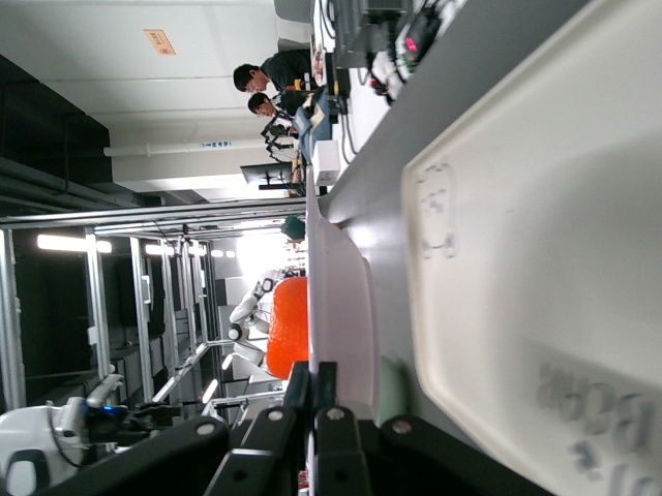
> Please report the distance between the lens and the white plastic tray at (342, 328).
about 173 mm
